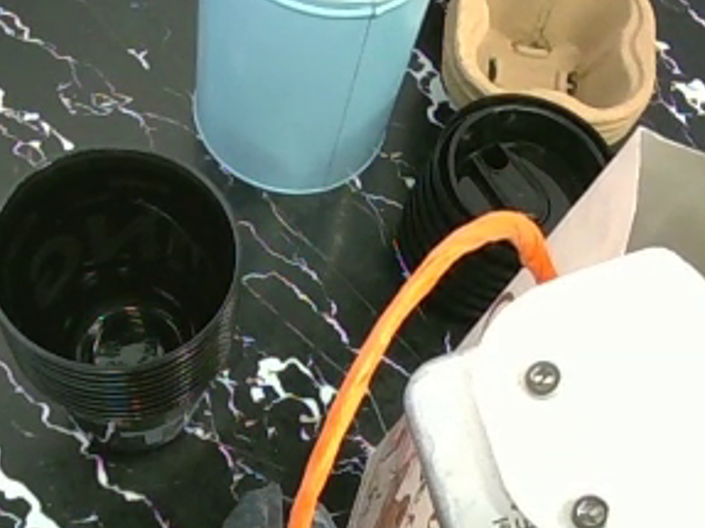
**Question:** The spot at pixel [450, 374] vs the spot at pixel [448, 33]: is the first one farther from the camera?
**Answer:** No.

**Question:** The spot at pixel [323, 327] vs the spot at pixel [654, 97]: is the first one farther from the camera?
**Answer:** No.

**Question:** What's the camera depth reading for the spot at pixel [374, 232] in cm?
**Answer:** 51.5 centimetres.

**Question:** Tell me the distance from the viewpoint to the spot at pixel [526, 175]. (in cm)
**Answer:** 47.2 centimetres.

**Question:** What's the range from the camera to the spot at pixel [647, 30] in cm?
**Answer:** 52.0 centimetres.

